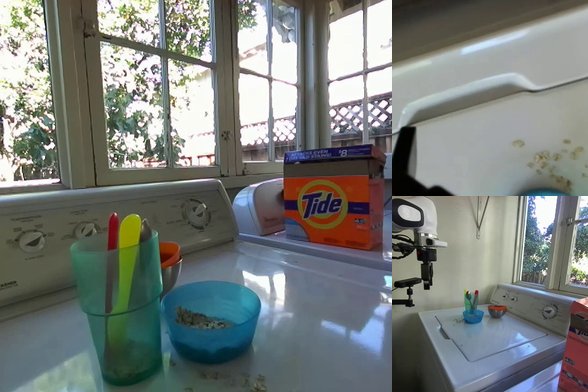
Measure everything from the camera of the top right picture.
1. Depth estimate for the surface at (458, 35), please. Roughly is fine.
About 15 inches.
2. depth of the surface at (539, 26)
Roughly is fine.
I'd say 14 inches.
3. Distance between the surface at (458, 35) and the surface at (446, 127) please
Roughly is fine.
4 inches
4. I need the actual distance from the surface at (539, 26) to the surface at (570, 138), not the on-screen one. Roughly is fine.
Around 6 inches, point to point.
5. depth of the surface at (570, 40)
Roughly is fine.
Maybe 15 inches.
6. What is the true 3D distance from the surface at (575, 116) to the surface at (570, 40)? Roughly is fine.
Roughly 4 inches in a straight line.
